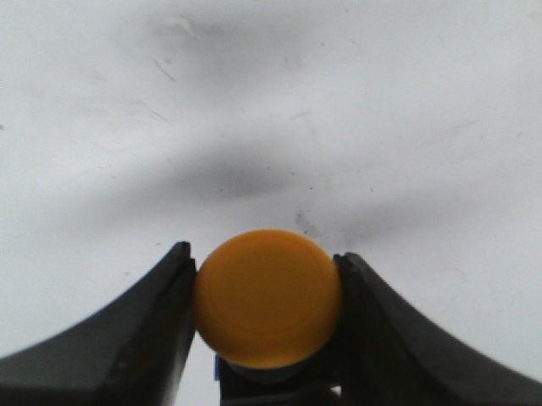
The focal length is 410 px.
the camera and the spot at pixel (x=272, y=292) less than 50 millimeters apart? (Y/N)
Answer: N
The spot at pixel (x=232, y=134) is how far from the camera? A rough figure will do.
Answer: 198 millimeters
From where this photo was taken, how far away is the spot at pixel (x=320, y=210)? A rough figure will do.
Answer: 209 millimeters
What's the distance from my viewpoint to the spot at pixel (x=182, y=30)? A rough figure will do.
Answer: 186 millimeters
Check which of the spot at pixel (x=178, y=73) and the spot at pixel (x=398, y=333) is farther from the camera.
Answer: the spot at pixel (x=178, y=73)
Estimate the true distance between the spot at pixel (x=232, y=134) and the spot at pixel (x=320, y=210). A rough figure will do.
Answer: 58 millimeters
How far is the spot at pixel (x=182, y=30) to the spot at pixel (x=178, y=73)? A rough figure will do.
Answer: 19 millimeters
